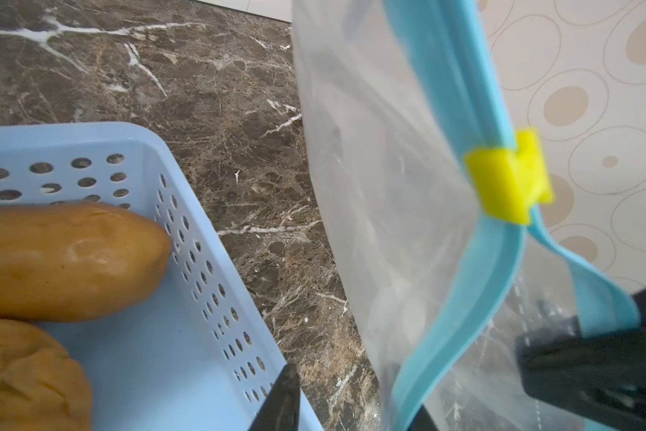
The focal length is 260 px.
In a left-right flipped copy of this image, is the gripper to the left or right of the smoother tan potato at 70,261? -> Left
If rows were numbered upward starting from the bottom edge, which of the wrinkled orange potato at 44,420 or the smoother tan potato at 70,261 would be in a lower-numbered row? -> The wrinkled orange potato
